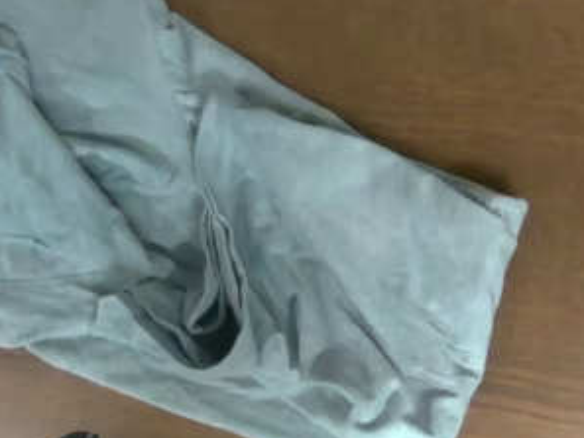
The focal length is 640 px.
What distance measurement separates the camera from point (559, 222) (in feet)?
1.245

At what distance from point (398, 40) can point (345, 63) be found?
38 millimetres

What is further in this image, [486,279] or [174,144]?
[174,144]

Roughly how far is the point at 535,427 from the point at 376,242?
0.152 m

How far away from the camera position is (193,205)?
1.406 ft

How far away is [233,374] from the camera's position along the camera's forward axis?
0.399 metres

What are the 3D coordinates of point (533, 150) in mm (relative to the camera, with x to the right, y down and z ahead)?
(153, -44, 387)

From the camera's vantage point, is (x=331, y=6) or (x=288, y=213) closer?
(x=288, y=213)

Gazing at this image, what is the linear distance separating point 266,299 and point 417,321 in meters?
0.093

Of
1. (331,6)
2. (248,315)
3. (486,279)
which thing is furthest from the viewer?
(331,6)

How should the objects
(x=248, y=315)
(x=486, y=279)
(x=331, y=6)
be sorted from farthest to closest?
(x=331, y=6)
(x=248, y=315)
(x=486, y=279)

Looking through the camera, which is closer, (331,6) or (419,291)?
(419,291)

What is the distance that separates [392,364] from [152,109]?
223mm

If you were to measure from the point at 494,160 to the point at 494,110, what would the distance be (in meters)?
0.032

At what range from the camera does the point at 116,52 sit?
17.41 inches

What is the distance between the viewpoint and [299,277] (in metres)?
0.389

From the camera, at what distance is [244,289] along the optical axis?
15.35 inches

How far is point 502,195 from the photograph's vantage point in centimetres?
36.5

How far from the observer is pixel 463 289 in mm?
367

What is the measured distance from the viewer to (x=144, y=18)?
1.433 feet

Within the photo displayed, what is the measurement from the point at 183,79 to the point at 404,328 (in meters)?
0.212

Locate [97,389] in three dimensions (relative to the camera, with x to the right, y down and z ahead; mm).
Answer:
(-125, 113, 442)

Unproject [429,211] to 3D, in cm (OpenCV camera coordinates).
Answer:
(8.2, -0.5, 37.2)
